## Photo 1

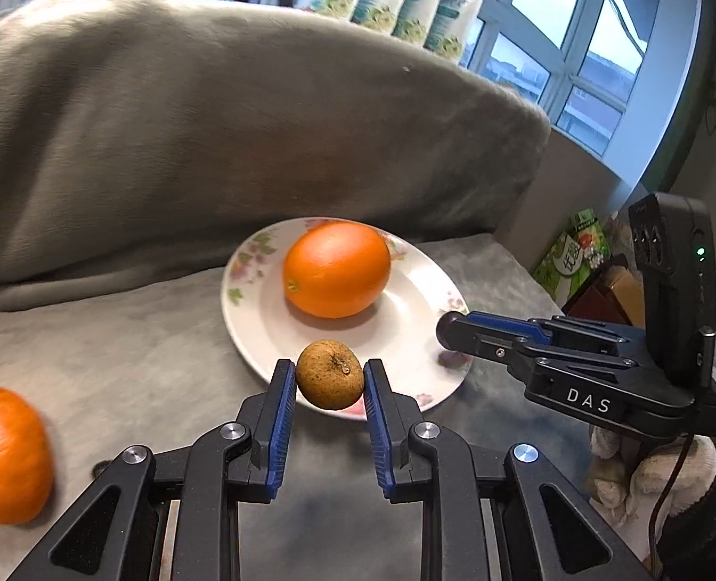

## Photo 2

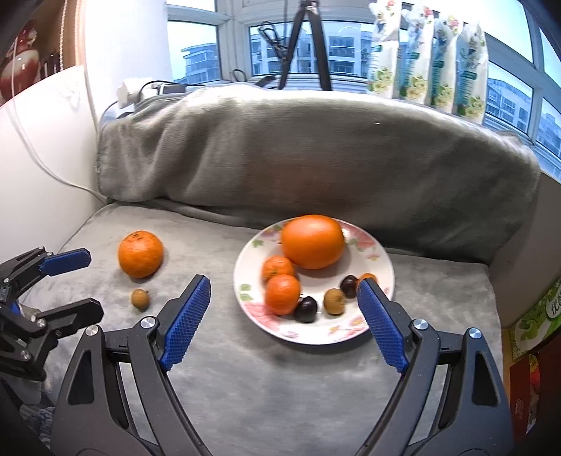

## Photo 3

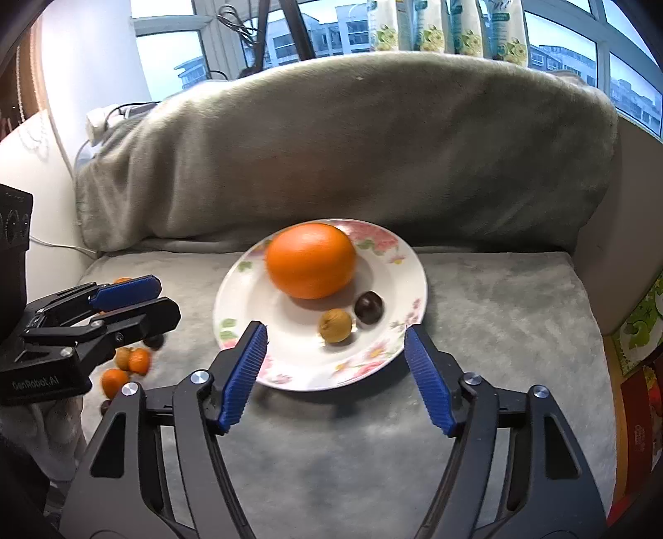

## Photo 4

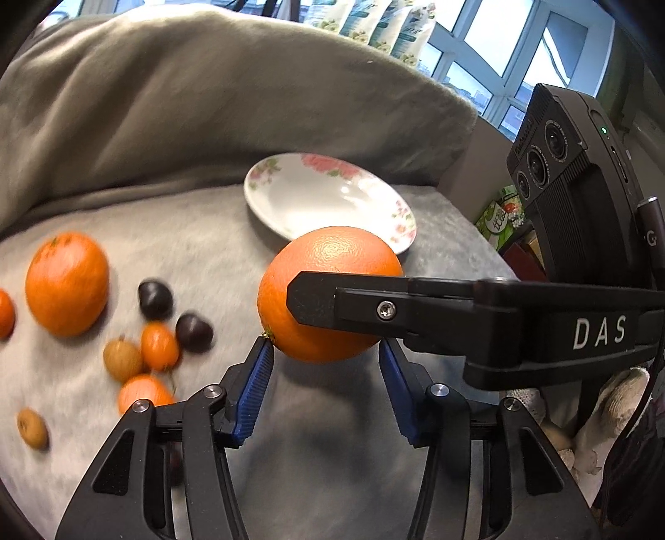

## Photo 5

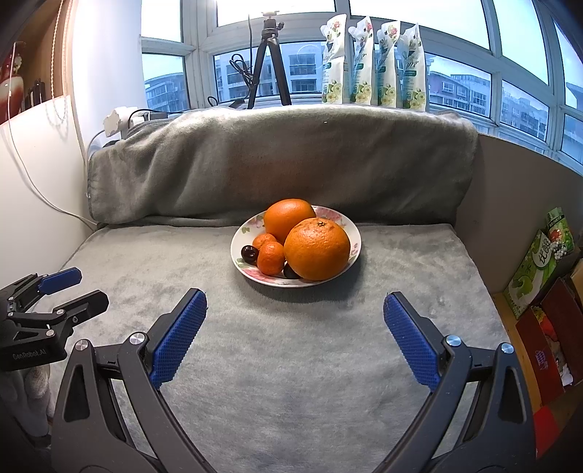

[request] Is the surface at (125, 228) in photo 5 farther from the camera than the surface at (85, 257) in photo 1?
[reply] Yes.
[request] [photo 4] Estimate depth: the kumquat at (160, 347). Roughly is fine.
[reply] 12 cm.
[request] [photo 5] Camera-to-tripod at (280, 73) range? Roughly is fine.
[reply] 34 cm.
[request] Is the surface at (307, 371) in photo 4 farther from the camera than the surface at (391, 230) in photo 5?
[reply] No.
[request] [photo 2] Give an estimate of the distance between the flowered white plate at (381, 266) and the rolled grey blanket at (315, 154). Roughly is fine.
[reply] 15 cm.
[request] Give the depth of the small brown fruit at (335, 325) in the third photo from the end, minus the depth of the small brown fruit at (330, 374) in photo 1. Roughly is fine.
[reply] 7 cm.
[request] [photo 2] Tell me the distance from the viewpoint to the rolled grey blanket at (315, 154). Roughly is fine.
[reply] 24 cm.
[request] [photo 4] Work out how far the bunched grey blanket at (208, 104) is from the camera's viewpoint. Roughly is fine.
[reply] 18 cm.
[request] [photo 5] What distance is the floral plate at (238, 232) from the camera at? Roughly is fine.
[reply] 33 cm.
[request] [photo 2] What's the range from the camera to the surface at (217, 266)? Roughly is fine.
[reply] 28 cm.
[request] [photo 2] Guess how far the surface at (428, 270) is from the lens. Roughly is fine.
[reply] 25 cm.
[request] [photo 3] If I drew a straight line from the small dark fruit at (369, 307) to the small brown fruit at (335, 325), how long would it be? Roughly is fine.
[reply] 3 cm.
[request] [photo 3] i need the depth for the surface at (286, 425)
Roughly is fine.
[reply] 15 cm.
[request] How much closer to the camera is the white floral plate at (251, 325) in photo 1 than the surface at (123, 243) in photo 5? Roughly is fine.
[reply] 19 cm.
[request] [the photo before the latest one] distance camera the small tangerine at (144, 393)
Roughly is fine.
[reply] 9 cm.
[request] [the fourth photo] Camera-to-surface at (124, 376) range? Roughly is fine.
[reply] 10 cm.
